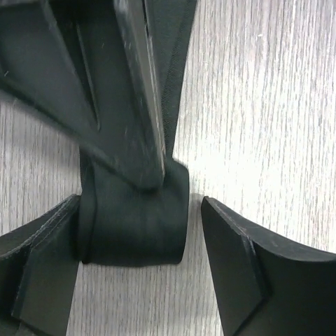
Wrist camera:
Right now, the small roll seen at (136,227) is 1.7 cm from the gripper tips.
